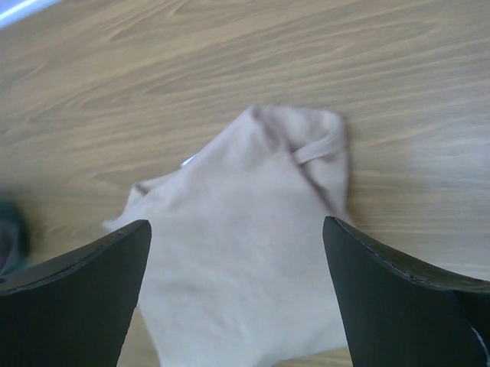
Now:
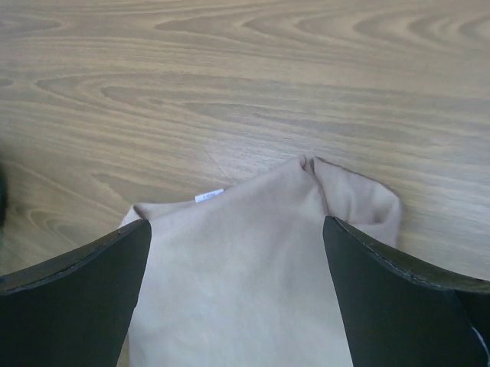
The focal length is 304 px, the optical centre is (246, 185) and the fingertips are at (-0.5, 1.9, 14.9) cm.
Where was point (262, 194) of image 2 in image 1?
[227, 146]
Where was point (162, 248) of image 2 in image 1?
[163, 213]
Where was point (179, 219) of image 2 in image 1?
[171, 184]
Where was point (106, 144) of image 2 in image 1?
[95, 149]
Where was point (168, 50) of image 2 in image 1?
[123, 54]
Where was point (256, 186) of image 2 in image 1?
[220, 140]
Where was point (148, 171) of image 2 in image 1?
[134, 156]
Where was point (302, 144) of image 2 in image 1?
[244, 85]
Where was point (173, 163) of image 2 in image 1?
[152, 141]
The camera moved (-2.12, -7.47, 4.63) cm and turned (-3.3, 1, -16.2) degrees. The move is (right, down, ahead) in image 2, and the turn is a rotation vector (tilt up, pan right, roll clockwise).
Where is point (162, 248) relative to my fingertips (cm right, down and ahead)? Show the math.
Same point in image 1: (163, 213)
Lens distortion: small
With the camera's turn undone = (163, 213) rotated by (3.3, -1, 16.2) degrees = (155, 171)
Parallax in y = 171 - 248 = -77 px
Pixels from centre = 171 - 185 = -14 px
Depth = (focal length · move down - pixels from centre · move ahead) / parallax = (304 · (-7.47) - (-14) · 4.63) / (-77) = (-2270.88 - (-64.82)) / (-77) = -2206.06 / (-77) = 28.7 cm
Right of the camera = (x - centre x) · depth / focal length = (162 - 246) · 28.7 / 304 = -7.9 cm
Down from the camera = (y - centre y) · depth / focal length = (248 - 185) · 28.7 / 304 = 5.9 cm
From the fingertips = (right, down, depth) - fingertips = (-7.9, 5.9, 28.7) - (-0.5, 1.9, 14.9) = (-7.4, 4.0, 13.8) cm
Would the fingertips close on that exact spot? no
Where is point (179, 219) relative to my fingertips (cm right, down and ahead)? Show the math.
Same point in image 1: (171, 184)
Lens distortion: small
With the camera's turn undone = (171, 184) rotated by (3.3, -1, 16.2) degrees = (171, 145)
Parallax in y = 145 - 219 = -74 px
Pixels from centre = 145 - 185 = -40 px
Depth = (focal length · move down - pixels from centre · move ahead) / parallax = (304 · (-7.47) - (-40) · 4.63) / (-74) = (-2270.88 - (-185.2)) / (-74) = -2085.68 / (-74) = 28.2 cm
Right of the camera = (x - centre x) · depth / focal length = (179 - 246) · 28.2 / 304 = -6.2 cm
Down from the camera = (y - centre y) · depth / focal length = (219 - 185) · 28.2 / 304 = 3.2 cm
From the fingertips = (right, down, depth) - fingertips = (-6.2, 3.2, 28.2) - (-0.5, 1.9, 14.9) = (-5.7, 1.3, 13.3) cm
Would the fingertips close on that exact spot? no
